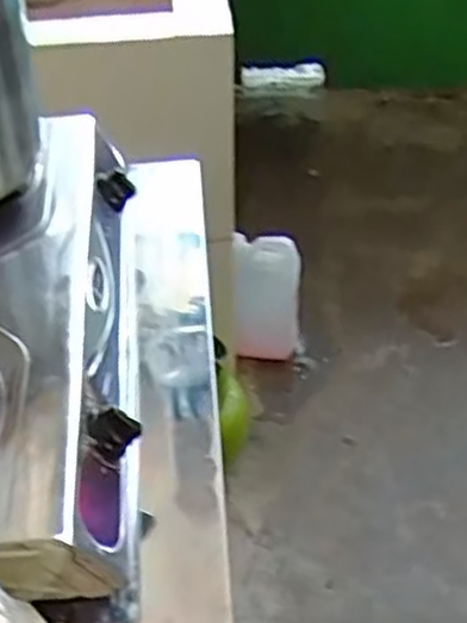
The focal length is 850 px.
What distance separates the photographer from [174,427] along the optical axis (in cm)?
89.0

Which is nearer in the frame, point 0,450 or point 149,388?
point 0,450

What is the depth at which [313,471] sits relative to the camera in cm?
174.4

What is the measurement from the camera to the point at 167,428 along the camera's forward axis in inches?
35.01

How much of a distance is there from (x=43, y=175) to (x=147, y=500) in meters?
0.436

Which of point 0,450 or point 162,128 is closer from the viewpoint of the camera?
point 0,450

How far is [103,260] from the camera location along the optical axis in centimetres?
95.0

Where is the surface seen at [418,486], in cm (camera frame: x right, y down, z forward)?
(37.3, 35.5, 172.2)

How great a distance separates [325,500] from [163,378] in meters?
0.861

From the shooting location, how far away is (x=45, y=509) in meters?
0.719

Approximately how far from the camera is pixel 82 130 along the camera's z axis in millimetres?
1105

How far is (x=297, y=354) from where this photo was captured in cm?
207.4

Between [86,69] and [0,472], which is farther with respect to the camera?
[86,69]

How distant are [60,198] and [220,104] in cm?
49.5

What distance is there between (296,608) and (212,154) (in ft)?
2.762

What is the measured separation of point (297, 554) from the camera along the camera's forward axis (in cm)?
162.0

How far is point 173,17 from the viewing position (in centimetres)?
146.6

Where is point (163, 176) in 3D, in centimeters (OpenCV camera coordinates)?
(-10.3, -19.2, 125.9)

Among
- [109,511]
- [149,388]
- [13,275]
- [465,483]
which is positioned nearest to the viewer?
[109,511]

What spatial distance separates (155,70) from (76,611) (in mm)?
957

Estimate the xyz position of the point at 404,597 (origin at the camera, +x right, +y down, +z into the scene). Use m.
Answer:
(0.314, 0.526, 1.543)

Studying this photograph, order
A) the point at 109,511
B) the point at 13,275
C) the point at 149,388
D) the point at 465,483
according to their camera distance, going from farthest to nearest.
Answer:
1. the point at 465,483
2. the point at 13,275
3. the point at 149,388
4. the point at 109,511

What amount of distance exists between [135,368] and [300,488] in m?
0.852
